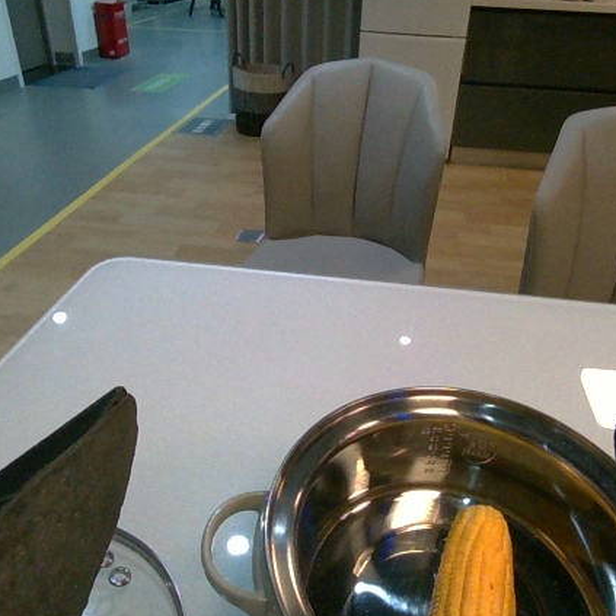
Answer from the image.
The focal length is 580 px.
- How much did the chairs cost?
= I can't tell the price of the chairs from a photo.
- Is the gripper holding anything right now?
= It doesn't appear to be holding anything that I can see.
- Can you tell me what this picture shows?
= A shiny metal pot with an ear of corn in it sits on a white table, with a dark gripper finger at the left edge and beige chairs behind the table.
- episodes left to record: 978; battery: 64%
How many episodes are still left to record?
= There are 978 episodes left to record.
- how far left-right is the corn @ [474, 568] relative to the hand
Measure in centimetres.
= 7.0 to the right
